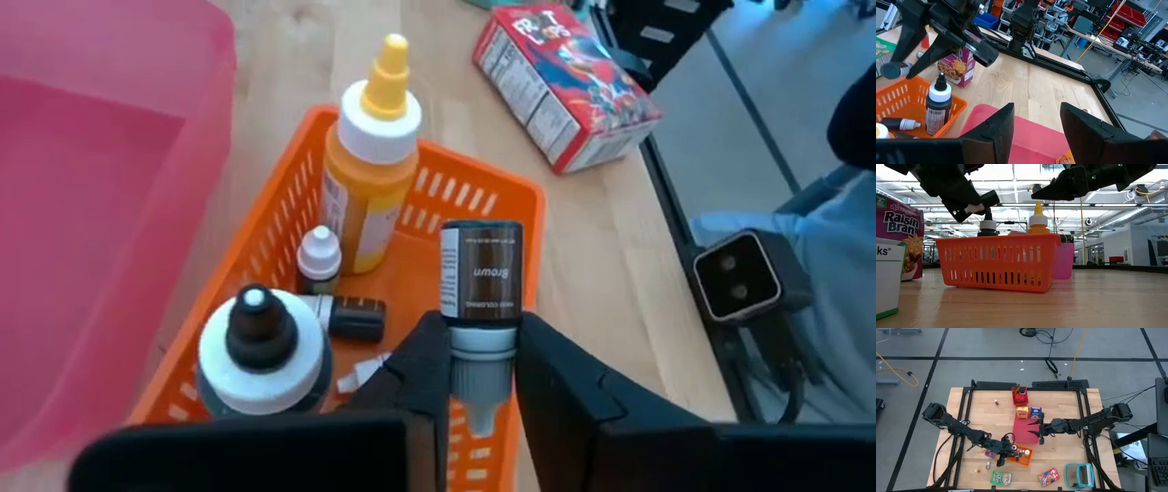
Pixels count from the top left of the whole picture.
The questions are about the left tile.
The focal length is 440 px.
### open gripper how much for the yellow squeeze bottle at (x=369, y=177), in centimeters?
3.2 centimeters

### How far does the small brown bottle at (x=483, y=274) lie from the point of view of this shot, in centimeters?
9.5 centimeters

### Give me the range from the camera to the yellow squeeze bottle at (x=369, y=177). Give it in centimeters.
15.4 centimeters

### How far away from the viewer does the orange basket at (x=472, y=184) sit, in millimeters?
212 millimeters

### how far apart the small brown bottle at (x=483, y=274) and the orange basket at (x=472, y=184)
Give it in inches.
4.8 inches

